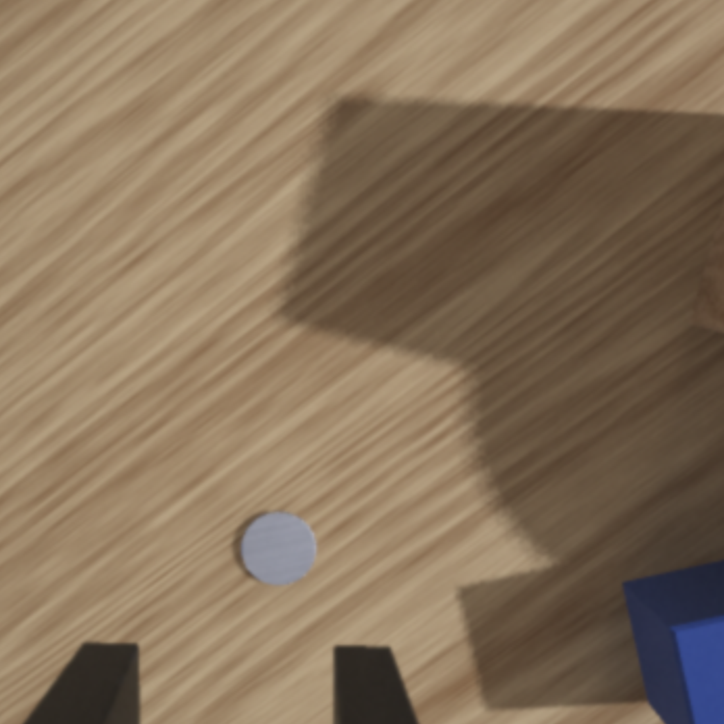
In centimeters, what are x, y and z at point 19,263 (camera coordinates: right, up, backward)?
(-8.3, 2.4, -22.8)

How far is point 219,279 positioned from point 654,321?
104 mm

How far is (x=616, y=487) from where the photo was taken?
23.7 centimetres

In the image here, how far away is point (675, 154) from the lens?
0.762 feet

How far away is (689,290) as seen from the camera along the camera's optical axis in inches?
9.24

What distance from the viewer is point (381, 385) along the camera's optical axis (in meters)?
0.23

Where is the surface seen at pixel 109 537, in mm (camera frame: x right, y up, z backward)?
(-63, -44, -233)

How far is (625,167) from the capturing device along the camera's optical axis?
0.23 meters

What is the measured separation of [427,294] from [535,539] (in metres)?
0.07

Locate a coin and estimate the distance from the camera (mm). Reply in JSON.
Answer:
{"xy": [277, 548], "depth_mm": 233}

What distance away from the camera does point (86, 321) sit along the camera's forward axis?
0.23 m

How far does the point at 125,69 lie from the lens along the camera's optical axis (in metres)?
0.23

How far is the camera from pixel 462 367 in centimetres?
23.4

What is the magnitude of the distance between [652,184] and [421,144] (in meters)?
0.06
